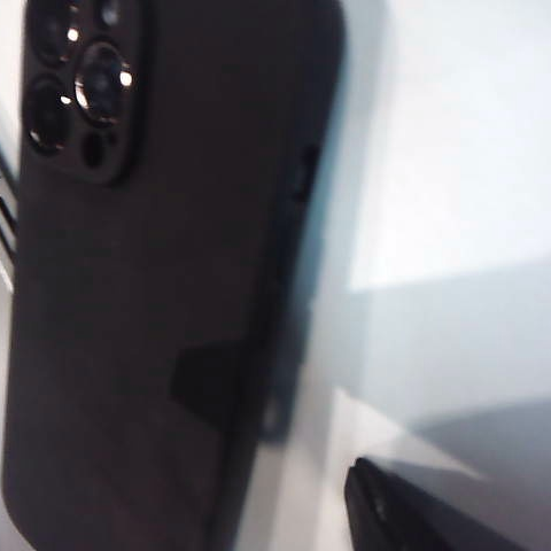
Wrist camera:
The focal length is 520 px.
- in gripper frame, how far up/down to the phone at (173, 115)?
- Shift 2 inches up.
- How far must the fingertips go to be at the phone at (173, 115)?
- Something like 3 inches.
